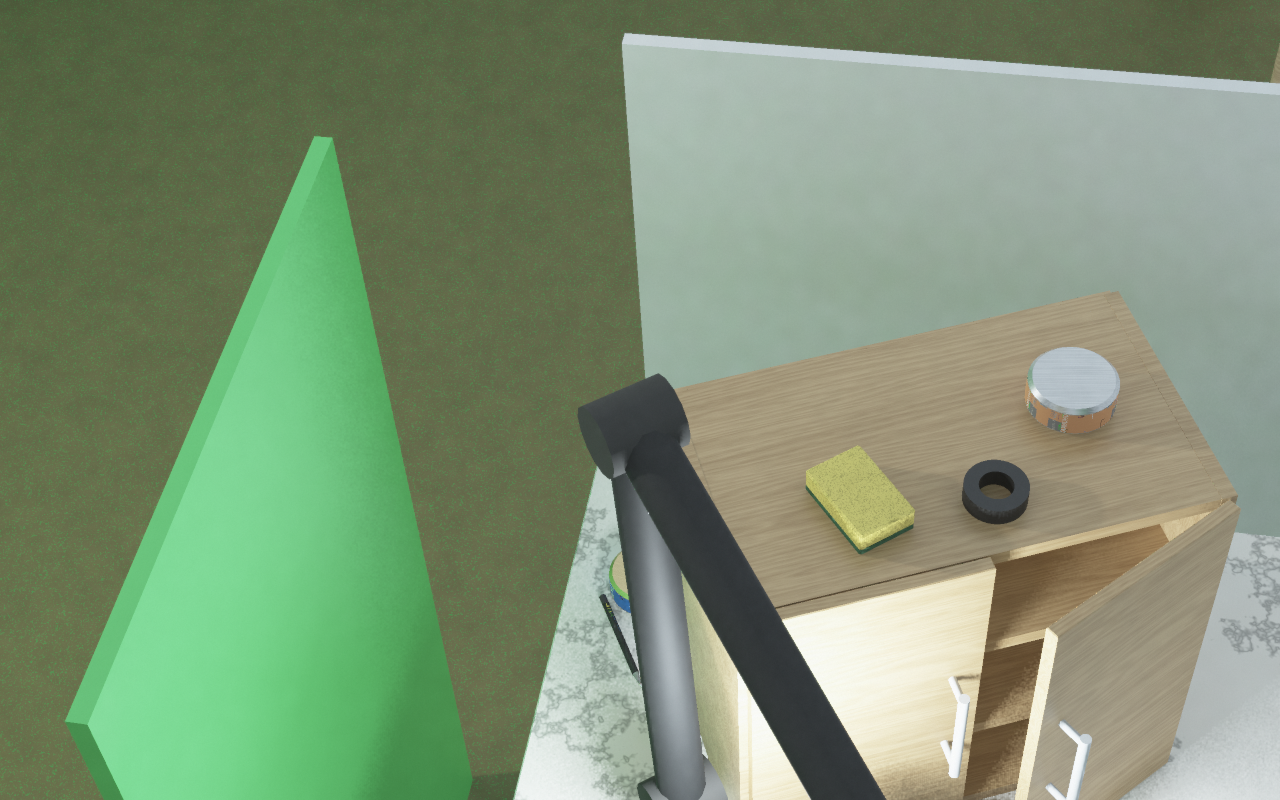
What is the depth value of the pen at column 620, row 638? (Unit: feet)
7.4
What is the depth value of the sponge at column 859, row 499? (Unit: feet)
5.9
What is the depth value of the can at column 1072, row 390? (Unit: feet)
6.1
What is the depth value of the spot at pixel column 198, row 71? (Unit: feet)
14.1
